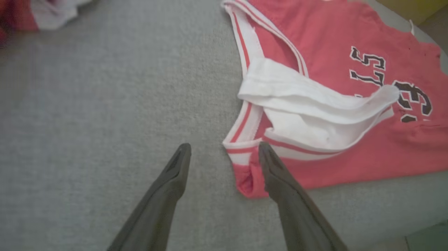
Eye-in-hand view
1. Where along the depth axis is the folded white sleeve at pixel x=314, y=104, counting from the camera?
Somewhere near 126 mm.
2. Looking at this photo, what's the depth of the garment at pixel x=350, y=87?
About 176 mm.
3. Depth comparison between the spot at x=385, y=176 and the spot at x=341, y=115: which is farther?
The spot at x=385, y=176 is more distant.
